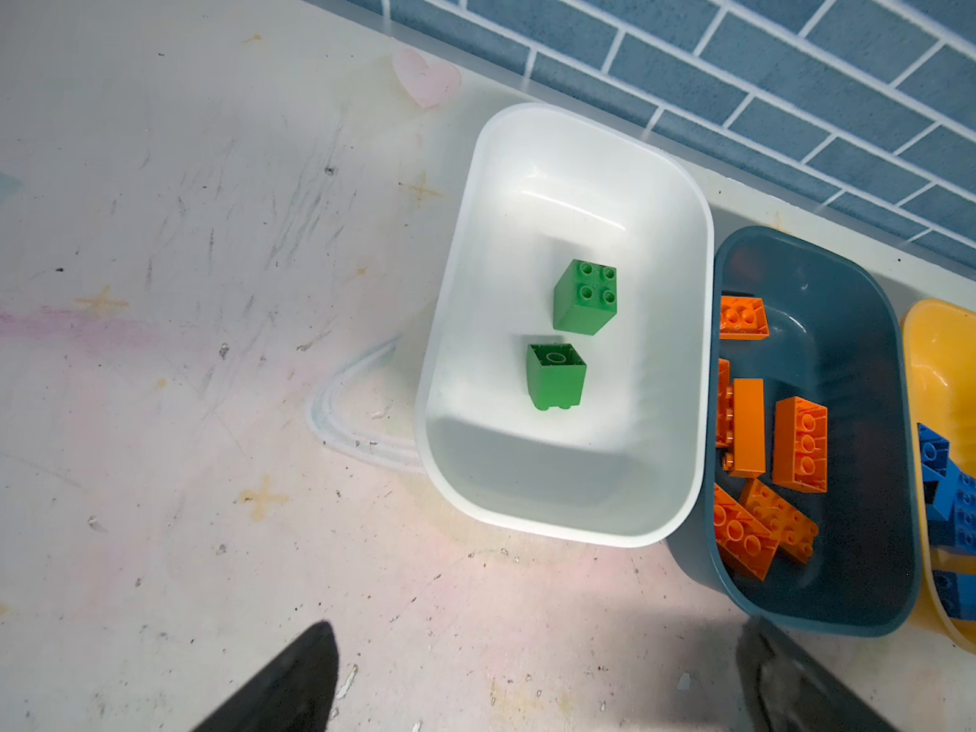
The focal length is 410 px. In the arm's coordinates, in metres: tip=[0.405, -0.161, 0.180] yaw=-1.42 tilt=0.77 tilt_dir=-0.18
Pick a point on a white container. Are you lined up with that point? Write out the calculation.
White container: pixel (590, 471)
Going straight down, the gripper lands at: (448, 559)
Error right in the image ≈ 0.094 m
Error up in the image ≈ 0.051 m
Image right, in the arm's axes = (cos(yaw), sin(yaw)) = (cos(-1.42), sin(-1.42)) = (0.150, -0.989)
Image up, in the arm's axes = (-sin(yaw), cos(yaw)) = (0.989, 0.150)
Move = error right × image right + error up × image up = 0.094 × (0.150, -0.989) + 0.051 × (0.989, 0.150) = (0.065, -0.085) m
Goal = tip + move = (0.405, -0.161) + (0.065, -0.085) = (0.470, -0.246) m
Distance to move = √(0.065² + (-0.085)²) = 0.107 m
Lined up (within 0.02 m)? 0.107 ≥ 0.02, so no
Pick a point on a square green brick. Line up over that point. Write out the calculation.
Square green brick: pixel (585, 288)
Going straight down, the gripper lands at: (448, 559)
Error right in the image ≈ 0.074 m
Error up in the image ≈ 0.157 m
Image right, in the arm's axes = (cos(yaw), sin(yaw)) = (cos(-1.42), sin(-1.42)) = (0.150, -0.989)
Image up, in the arm's axes = (-sin(yaw), cos(yaw)) = (0.989, 0.150)
Move = error right × image right + error up × image up = 0.074 × (0.150, -0.989) + 0.157 × (0.989, 0.150) = (0.166, -0.050) m
Goal = tip + move = (0.405, -0.161) + (0.166, -0.050) = (0.571, -0.211) m
Distance to move = √(0.166² + (-0.050)²) = 0.173 m
Lined up already (within 0.02 m)? 0.173 ≥ 0.02, so no
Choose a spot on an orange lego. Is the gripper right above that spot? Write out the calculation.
Orange lego: pixel (781, 516)
Going straight down, the gripper lands at: (448, 559)
Error right in the image ≈ 0.243 m
Error up in the image ≈ 0.021 m
Image right, in the arm's axes = (cos(yaw), sin(yaw)) = (cos(-1.42), sin(-1.42)) = (0.150, -0.989)
Image up, in the arm's axes = (-sin(yaw), cos(yaw)) = (0.989, 0.150)
Move = error right × image right + error up × image up = 0.243 × (0.150, -0.989) + 0.021 × (0.989, 0.150) = (0.057, -0.237) m
Goal = tip + move = (0.405, -0.161) + (0.057, -0.237) = (0.462, -0.398) m
Distance to move = √(0.057² + (-0.237)²) = 0.244 m
Lined up (within 0.02 m)? 0.244 ≥ 0.02, so no
